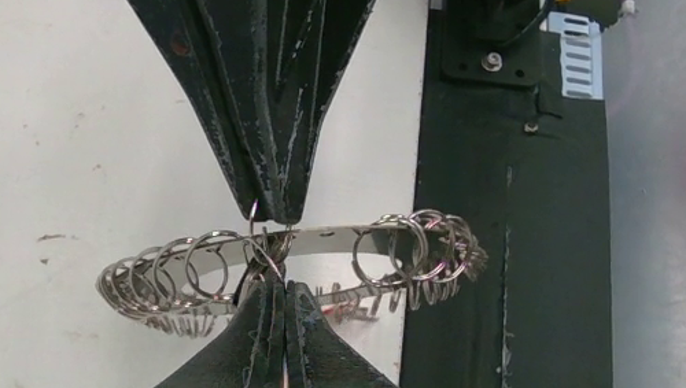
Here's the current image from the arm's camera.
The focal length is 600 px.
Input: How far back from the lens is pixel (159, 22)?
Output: 113 millimetres.
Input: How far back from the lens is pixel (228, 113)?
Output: 123 millimetres.
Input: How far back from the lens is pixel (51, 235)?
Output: 345 millimetres.
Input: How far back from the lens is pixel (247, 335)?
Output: 102 millimetres.
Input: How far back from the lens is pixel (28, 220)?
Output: 347 millimetres.
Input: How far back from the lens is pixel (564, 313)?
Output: 376 millimetres.
